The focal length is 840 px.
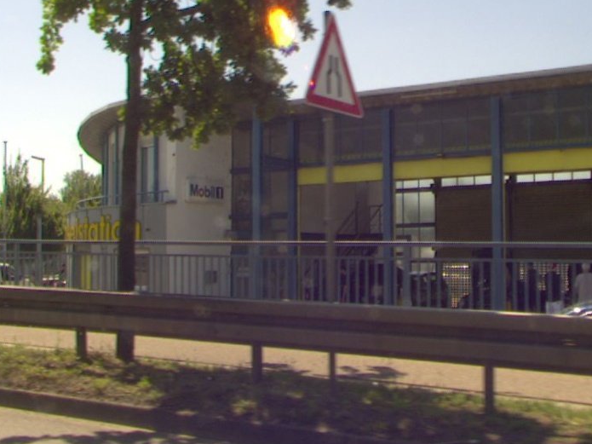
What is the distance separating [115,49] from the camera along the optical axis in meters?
8.58

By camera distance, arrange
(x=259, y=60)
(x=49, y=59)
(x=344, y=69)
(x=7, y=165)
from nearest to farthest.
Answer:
1. (x=344, y=69)
2. (x=259, y=60)
3. (x=49, y=59)
4. (x=7, y=165)

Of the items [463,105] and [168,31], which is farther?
[463,105]

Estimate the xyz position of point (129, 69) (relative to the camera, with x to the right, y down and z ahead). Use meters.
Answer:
(-1.57, -1.40, 8.10)

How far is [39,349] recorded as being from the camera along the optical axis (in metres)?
9.34

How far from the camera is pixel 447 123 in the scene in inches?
855

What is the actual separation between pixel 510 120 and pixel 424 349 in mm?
16189

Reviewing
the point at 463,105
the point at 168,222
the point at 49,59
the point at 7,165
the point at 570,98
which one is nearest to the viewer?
the point at 49,59

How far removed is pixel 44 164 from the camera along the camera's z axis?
43935 millimetres

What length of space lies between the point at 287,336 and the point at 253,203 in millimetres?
19024

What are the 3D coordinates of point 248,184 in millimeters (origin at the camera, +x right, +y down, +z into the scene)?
(-1401, -1101, 25404)

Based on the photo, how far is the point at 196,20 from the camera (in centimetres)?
880

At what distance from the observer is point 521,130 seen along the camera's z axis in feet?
67.7

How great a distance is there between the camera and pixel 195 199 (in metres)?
23.9

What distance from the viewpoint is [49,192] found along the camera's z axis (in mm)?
39507

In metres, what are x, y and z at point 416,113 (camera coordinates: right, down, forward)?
(3.26, -2.79, 22.18)

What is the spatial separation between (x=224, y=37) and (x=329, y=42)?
1511 millimetres

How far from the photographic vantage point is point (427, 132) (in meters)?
22.1

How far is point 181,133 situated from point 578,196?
2386 centimetres

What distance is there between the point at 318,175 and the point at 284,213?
154 centimetres

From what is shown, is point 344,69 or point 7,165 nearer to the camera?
point 344,69

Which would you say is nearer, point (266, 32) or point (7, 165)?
point (266, 32)

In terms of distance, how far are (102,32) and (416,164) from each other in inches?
522
